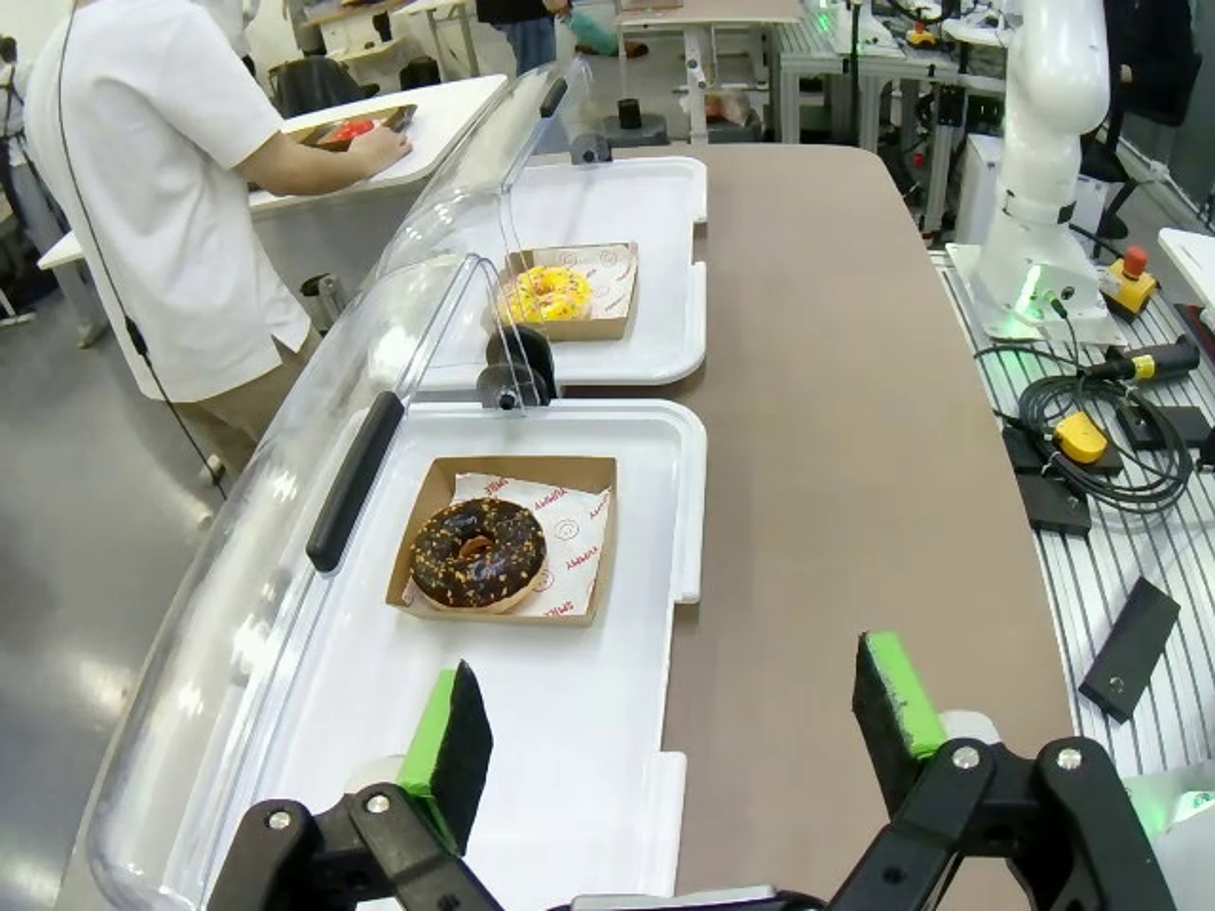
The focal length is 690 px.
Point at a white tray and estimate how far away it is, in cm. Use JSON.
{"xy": [579, 817], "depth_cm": 35.2}
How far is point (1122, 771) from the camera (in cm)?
41.9
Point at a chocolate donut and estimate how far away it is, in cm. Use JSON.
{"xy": [479, 551], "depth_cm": 45.2}
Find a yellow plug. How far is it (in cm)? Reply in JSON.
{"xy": [1077, 435], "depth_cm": 63.3}
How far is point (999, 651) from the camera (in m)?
0.388
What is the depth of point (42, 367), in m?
2.563
